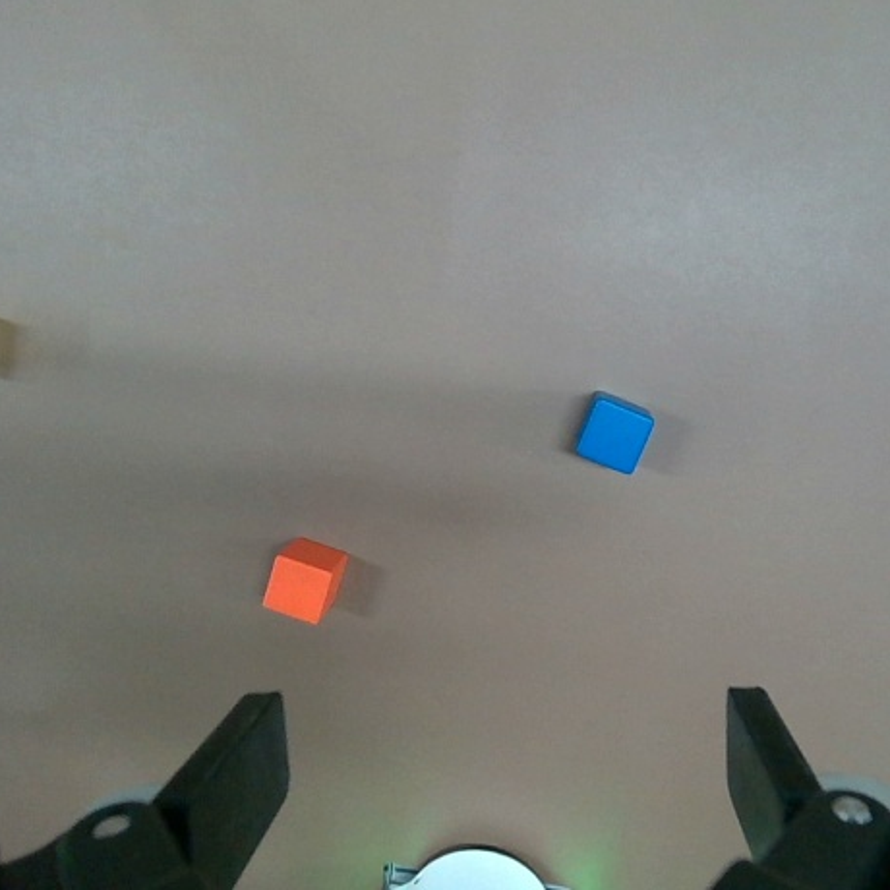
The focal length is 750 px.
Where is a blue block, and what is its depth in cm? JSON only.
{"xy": [618, 426], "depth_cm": 59.7}
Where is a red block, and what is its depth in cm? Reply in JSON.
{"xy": [308, 571], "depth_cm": 62.7}
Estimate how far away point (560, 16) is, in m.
0.59
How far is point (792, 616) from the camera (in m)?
0.67
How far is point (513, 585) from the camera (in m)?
0.68
